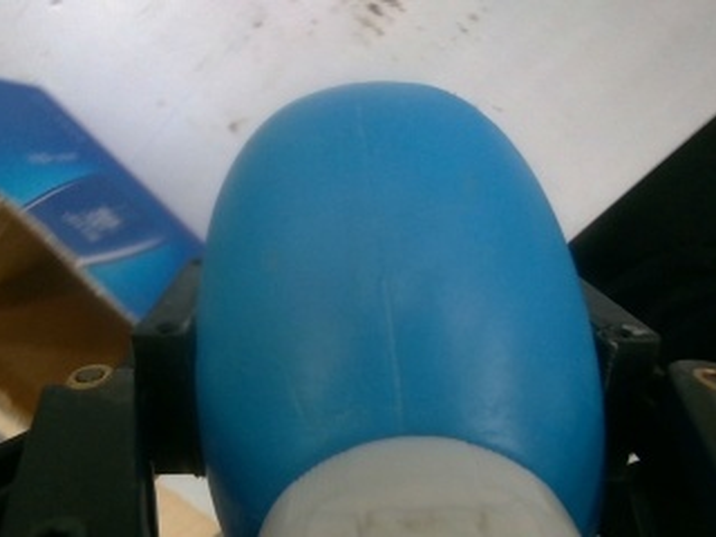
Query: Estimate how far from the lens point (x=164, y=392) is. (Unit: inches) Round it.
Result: 3 in
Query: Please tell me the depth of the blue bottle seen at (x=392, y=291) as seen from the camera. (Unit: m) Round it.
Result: 0.07 m
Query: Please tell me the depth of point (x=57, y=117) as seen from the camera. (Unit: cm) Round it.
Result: 34 cm
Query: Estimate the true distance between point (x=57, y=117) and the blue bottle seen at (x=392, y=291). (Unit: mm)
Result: 370 mm
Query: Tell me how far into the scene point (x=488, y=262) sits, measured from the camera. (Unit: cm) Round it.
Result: 7 cm
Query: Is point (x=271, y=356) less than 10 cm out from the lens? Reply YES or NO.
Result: YES
